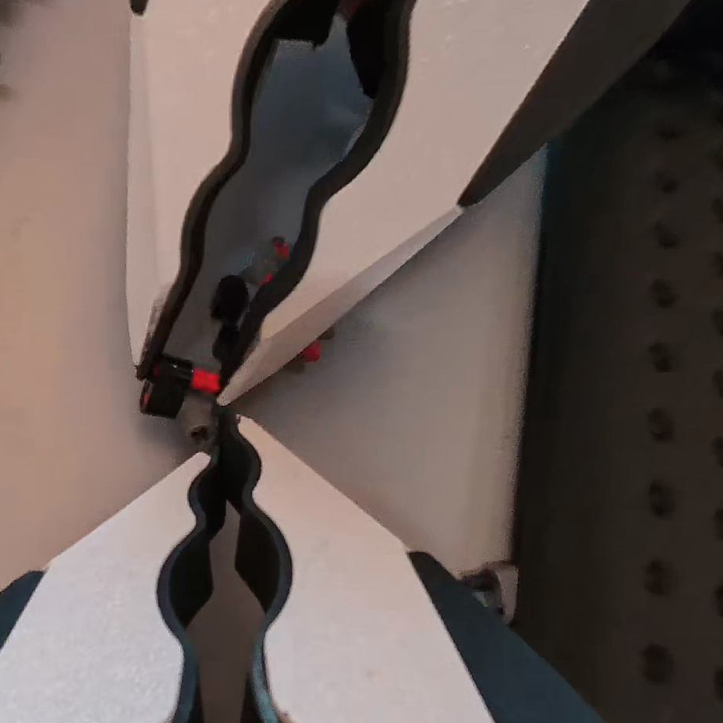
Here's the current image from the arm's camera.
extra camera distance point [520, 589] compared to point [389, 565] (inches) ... 3
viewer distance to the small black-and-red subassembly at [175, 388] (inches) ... 6
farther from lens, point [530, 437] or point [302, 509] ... point [530, 437]
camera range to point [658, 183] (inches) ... 10
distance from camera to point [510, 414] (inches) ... 8
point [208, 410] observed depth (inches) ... 6
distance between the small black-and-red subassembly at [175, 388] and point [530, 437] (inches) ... 4
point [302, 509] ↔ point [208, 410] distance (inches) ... 2
